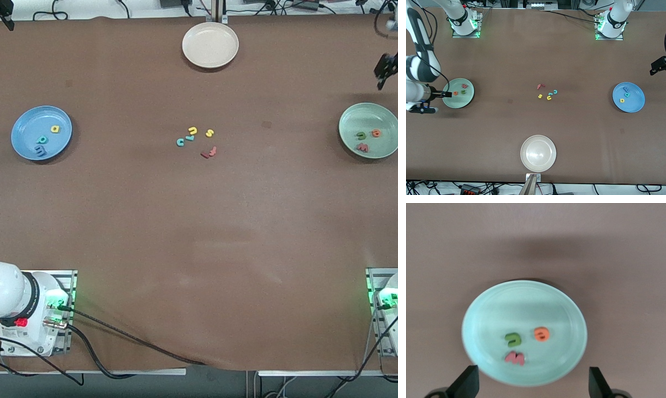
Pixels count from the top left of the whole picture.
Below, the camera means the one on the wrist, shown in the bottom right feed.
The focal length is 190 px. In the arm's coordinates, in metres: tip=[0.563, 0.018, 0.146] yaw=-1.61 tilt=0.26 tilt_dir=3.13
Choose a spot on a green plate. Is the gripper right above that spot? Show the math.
Green plate: pixel (488, 306)
Going straight down, the gripper lands at: (539, 306)
Error right in the picture ≈ -0.079 m
Error up in the picture ≈ 0.003 m
Picture right, in the arm's axes = (cos(yaw), sin(yaw)) = (cos(-1.61), sin(-1.61)) = (-0.039, -0.999)
Picture up, in the arm's axes = (-sin(yaw), cos(yaw)) = (0.999, -0.039)
Move = error right * picture right + error up * picture up = -0.079 * (-0.039, -0.999) + 0.003 * (0.999, -0.039) = (0.006, 0.079) m
New position = tip + move = (0.563, 0.018) + (0.006, 0.079) = (0.569, 0.097) m
Distance to move = sqrt(0.006^2 + 0.079^2) = 0.079 m
Lined up (within 0.02 m)? 0.079 >= 0.02, so no
